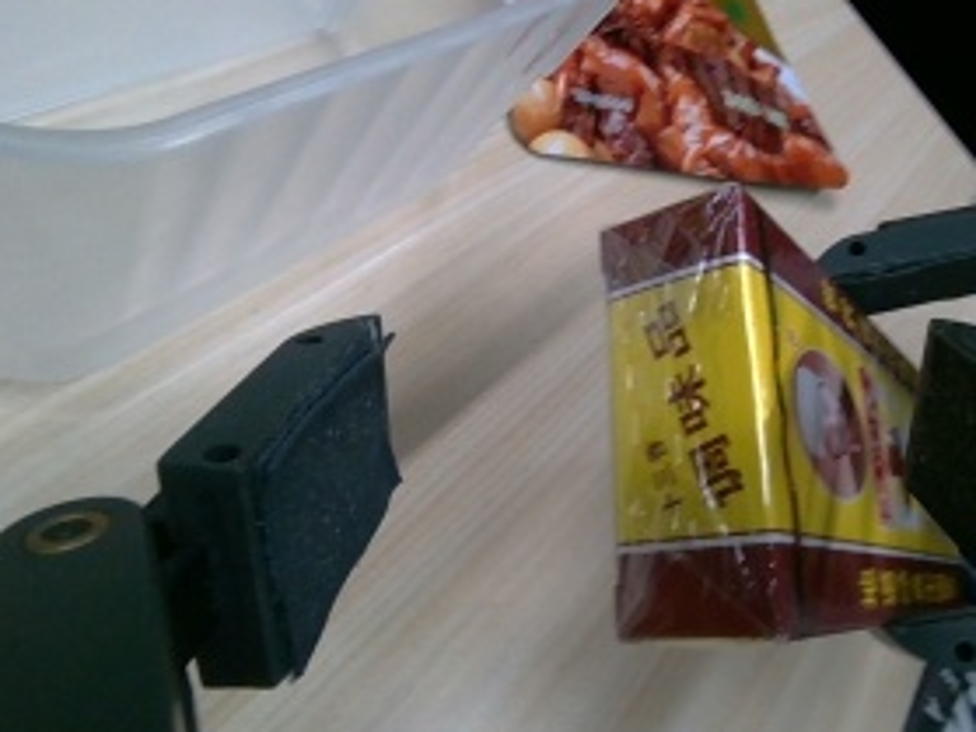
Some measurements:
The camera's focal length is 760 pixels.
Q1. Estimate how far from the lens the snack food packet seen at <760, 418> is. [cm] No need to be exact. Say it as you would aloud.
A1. Ten centimetres

